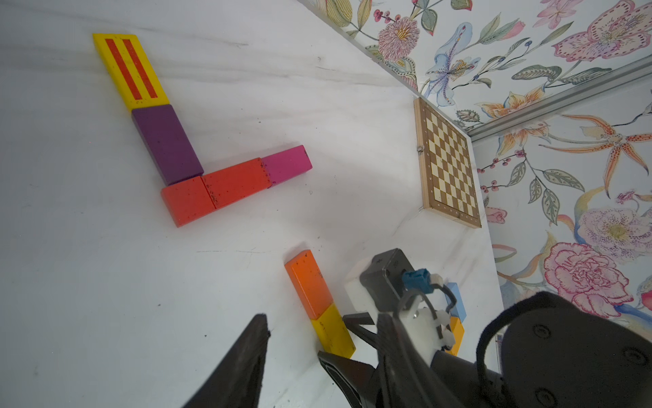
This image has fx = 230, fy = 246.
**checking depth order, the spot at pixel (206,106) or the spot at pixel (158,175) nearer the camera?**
the spot at pixel (158,175)

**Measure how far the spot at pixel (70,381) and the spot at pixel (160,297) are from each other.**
about 5.7 cm

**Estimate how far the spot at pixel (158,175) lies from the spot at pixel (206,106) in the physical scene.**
about 7.9 cm

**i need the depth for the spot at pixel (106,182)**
about 16.7 cm

